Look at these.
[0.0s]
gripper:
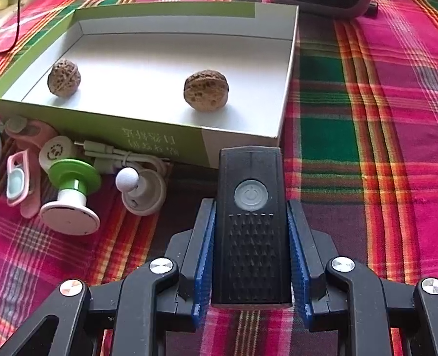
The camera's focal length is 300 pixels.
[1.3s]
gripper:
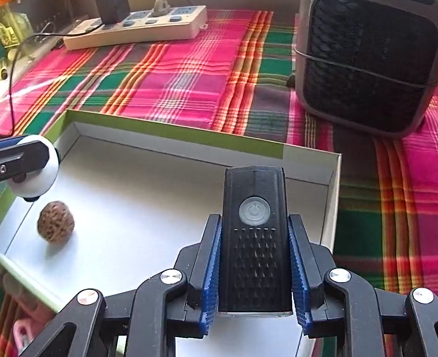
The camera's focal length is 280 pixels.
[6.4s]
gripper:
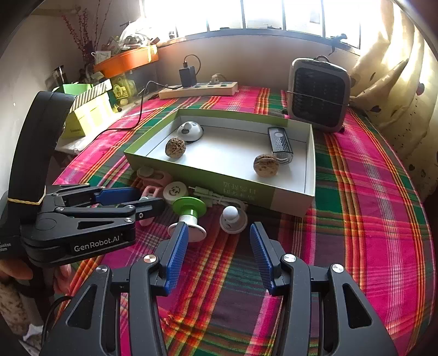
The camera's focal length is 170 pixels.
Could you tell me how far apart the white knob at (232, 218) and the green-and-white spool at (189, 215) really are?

3.8 centimetres

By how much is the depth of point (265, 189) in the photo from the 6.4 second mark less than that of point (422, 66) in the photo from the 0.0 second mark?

6.3 centimetres

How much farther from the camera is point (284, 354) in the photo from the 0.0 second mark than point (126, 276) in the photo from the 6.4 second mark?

5.1 centimetres

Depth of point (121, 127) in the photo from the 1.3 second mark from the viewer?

21.6 centimetres

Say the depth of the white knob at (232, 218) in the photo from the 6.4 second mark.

13.3 centimetres

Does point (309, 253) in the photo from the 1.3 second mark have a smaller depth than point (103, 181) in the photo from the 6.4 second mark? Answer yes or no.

Yes

